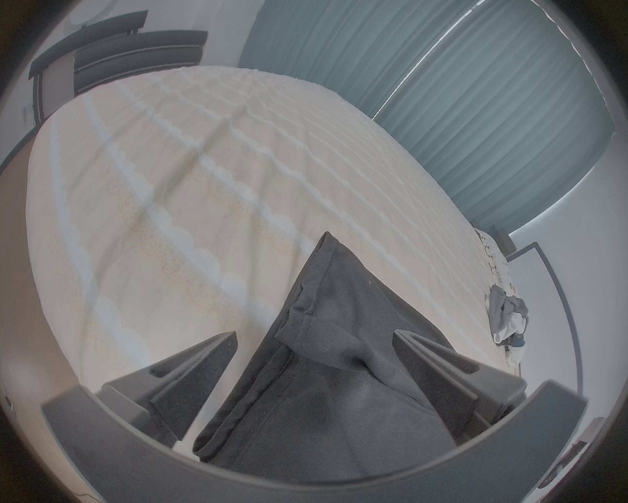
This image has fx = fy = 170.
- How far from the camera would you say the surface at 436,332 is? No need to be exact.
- 0.18 meters
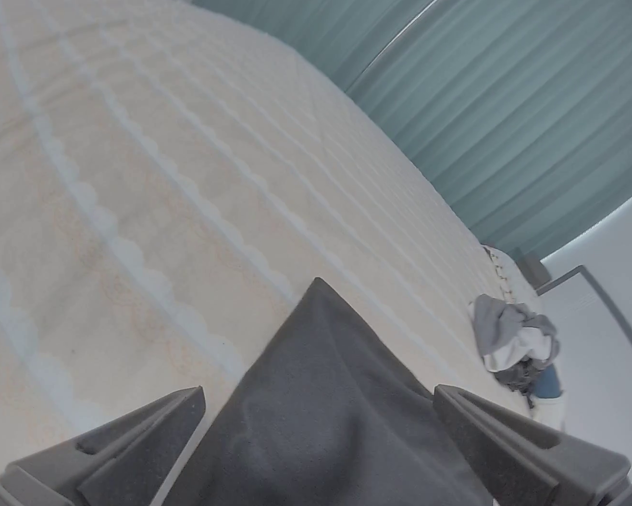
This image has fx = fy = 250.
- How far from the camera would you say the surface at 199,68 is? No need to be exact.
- 0.32 meters
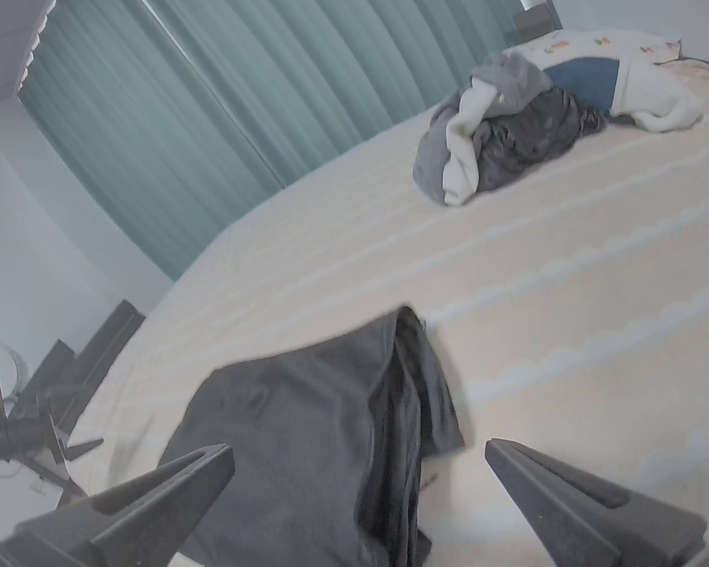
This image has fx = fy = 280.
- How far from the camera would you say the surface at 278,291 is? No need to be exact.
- 0.43 meters
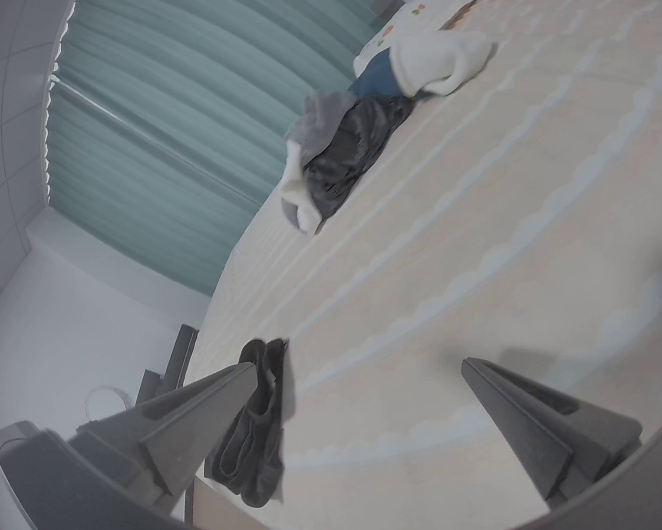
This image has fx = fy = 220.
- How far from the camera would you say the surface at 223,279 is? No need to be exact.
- 1.33 meters
